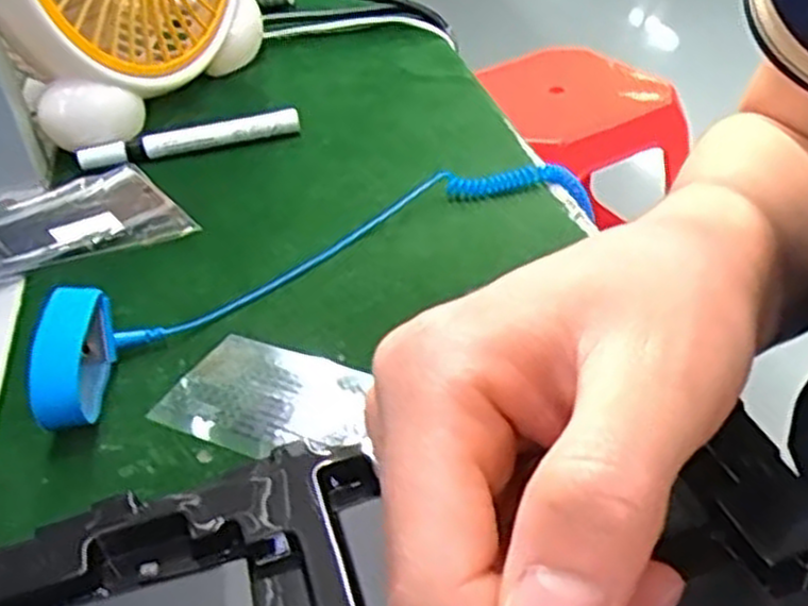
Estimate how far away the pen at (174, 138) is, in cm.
55.5
